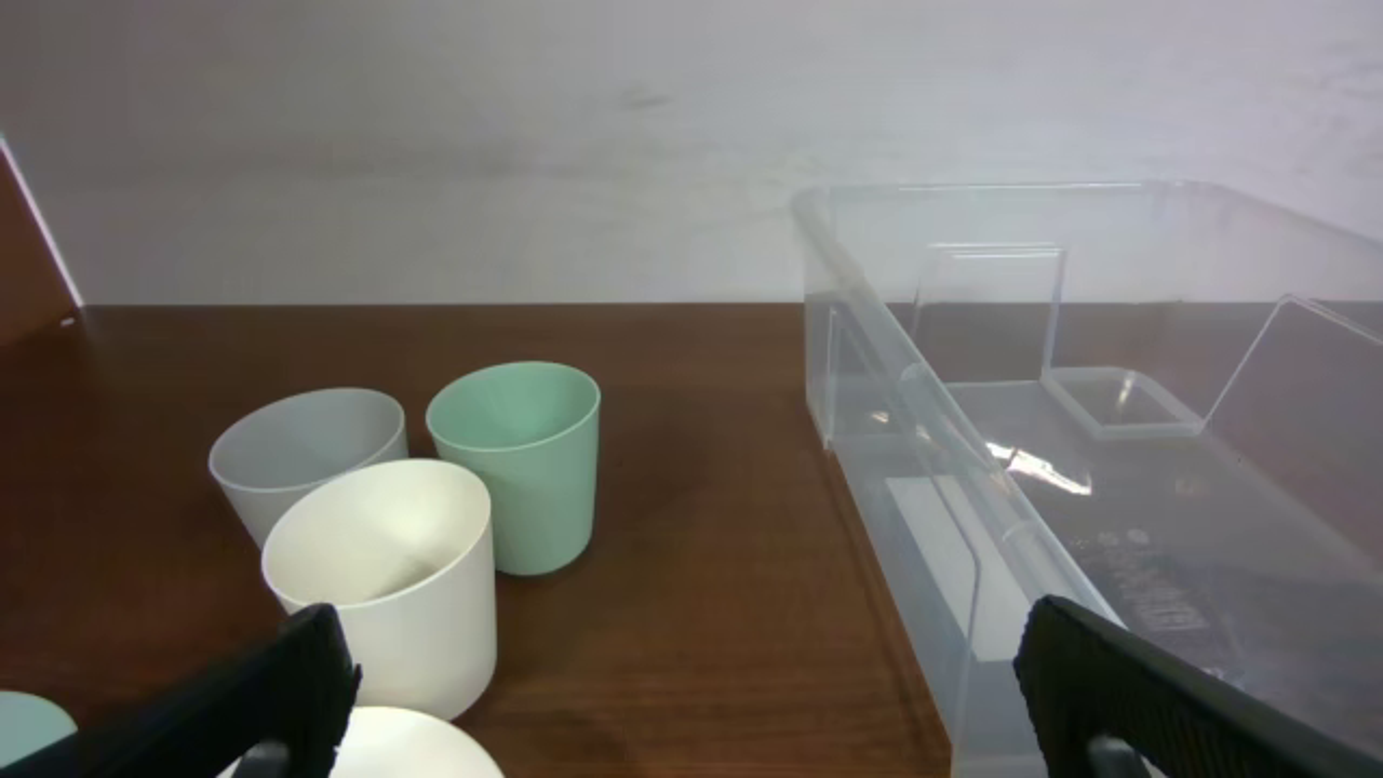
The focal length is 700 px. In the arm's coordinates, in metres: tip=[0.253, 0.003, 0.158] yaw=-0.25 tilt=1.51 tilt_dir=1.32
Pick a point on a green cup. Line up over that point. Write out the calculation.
Green cup: pixel (515, 411)
Spot straight below the gripper: below the image
Error right in the image ≈ -0.087 m
Error up in the image ≈ 0.237 m
Image right, in the arm's axes = (cos(yaw), sin(yaw)) = (cos(-0.25), sin(-0.25)) = (0.969, -0.247)
Image up, in the arm's axes = (-sin(yaw), cos(yaw)) = (0.247, 0.969)
Move = error right × image right + error up × image up = -0.087 × (0.969, -0.247) + 0.237 × (0.247, 0.969) = (-0.026, 0.251) m
New position = tip + move = (0.253, 0.003) + (-0.026, 0.251) = (0.227, 0.254) m
Distance to move = √((-0.026)² + 0.251²) = 0.252 m
Lined up to begin with (within 0.02 m)? 0.252 ≥ 0.02, so no
